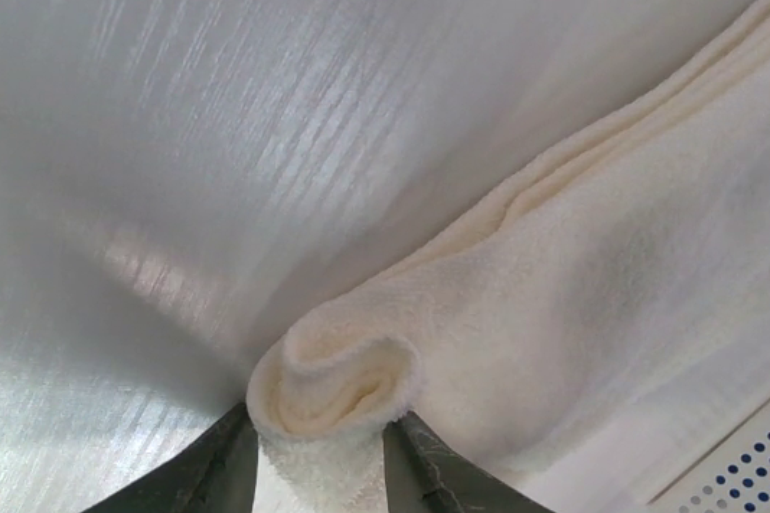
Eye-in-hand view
**Question:** how far do the fingers have to go forward to get to the white towel seen at x=720, y=192
[centimeters] Format: JSON
**Answer:** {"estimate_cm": 6.4}

**Question:** Sideways adjustment for the white towel seen at x=720, y=192? [centimeters] Format: JSON Count right as positive.
**Answer:** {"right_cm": 11.7}

